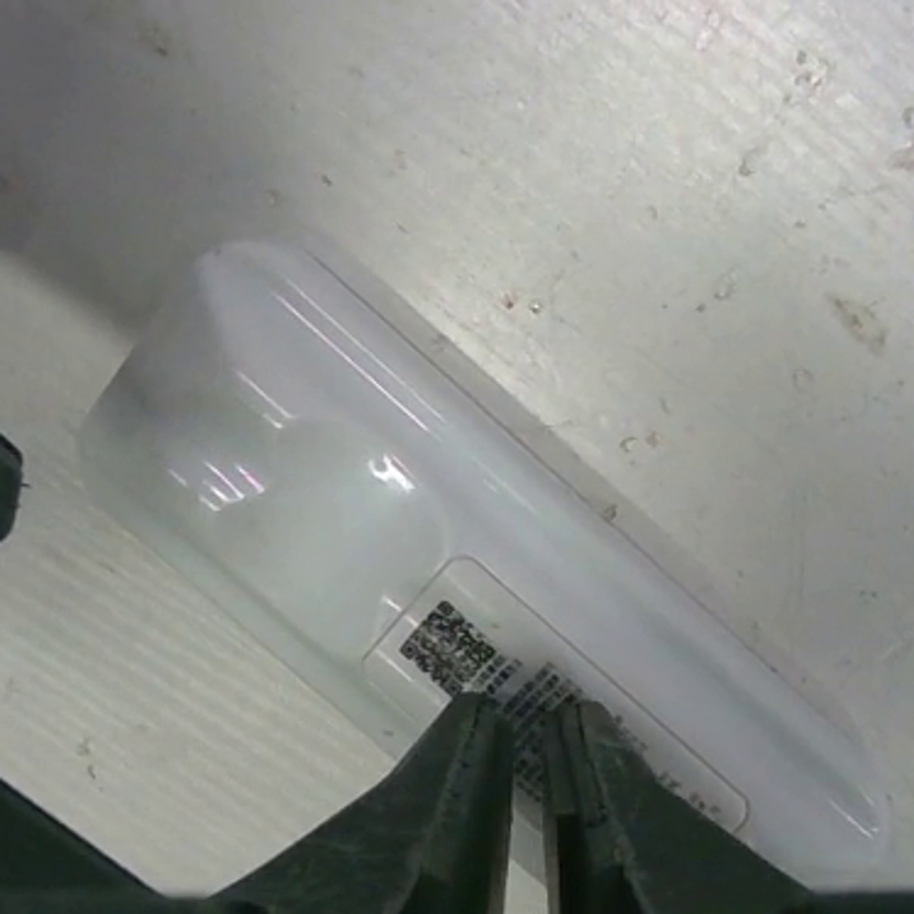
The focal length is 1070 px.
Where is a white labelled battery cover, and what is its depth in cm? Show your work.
Pixel: (299, 463)
Endpoints: (154, 320), (789, 871)
Span in pixels = sqrt((789 - 154)^2 + (871 - 320)^2) = 841 px
True span: about 12.0 cm
Distance = focal length * true span / span in pixels = 1070 * 12.0 / 841 = 15.3 cm
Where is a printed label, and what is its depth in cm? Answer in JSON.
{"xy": [472, 641], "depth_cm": 15.0}
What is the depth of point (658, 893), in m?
0.078
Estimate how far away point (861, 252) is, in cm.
14.7
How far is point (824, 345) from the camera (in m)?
0.152
